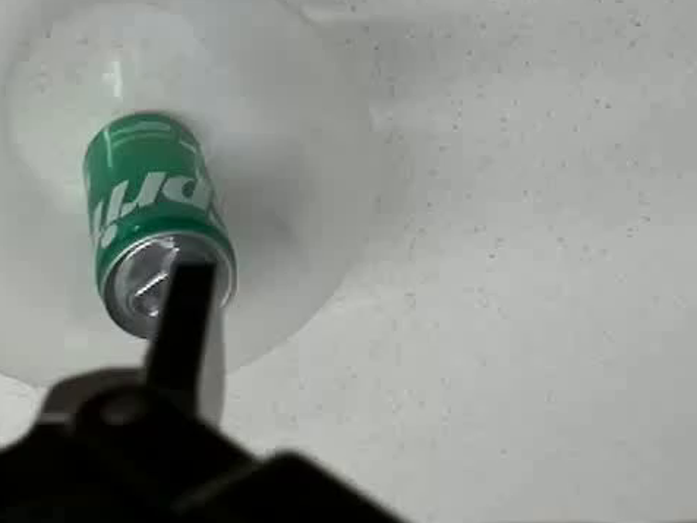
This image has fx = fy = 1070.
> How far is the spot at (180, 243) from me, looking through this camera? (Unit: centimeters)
Close to 42.7 centimeters.
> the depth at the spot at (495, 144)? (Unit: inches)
I'd estimate 22.0 inches.
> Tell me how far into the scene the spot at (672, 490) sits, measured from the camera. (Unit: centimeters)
75.3 centimeters, roughly.
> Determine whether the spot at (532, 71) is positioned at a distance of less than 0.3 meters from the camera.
No.
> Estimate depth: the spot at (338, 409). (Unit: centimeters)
About 63.5 centimeters from the camera.
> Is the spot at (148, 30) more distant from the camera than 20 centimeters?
Yes.
